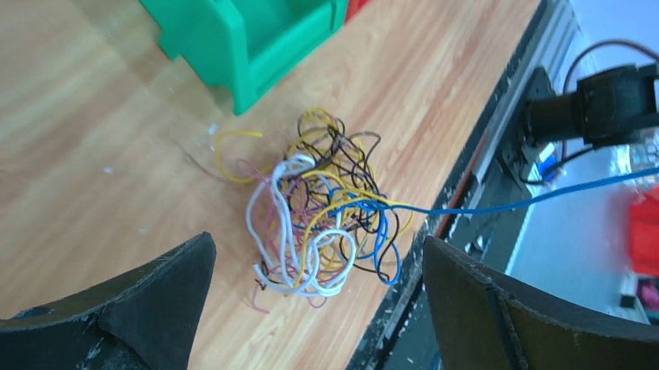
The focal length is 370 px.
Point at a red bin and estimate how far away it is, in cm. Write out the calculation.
Pixel: (655, 206)
Edges: (653, 188), (653, 275)
Span in the image = 275 - 188 = 87 px
True span ~ 17.8 cm
Distance = focal length * true span / span in the image = 370 * 17.8 / 87 = 75.7 cm
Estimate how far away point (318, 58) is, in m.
0.311
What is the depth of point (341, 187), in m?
0.281
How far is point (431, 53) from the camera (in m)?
0.405
